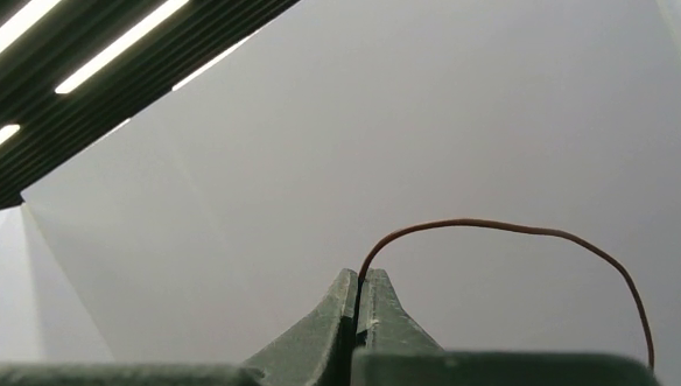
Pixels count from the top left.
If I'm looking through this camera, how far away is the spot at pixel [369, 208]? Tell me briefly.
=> I'd estimate 85.1 cm.
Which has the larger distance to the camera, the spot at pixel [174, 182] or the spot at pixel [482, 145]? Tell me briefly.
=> It's the spot at pixel [174, 182].
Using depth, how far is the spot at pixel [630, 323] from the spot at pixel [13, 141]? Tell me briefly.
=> roughly 389.3 cm
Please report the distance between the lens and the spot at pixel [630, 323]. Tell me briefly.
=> Approximately 73.8 cm.
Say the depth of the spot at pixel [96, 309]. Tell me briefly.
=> 112.0 cm, roughly.
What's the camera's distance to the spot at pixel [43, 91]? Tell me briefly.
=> The camera is 320.2 cm from the spot at pixel [43, 91].
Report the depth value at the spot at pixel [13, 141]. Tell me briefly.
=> Close to 357.2 cm.
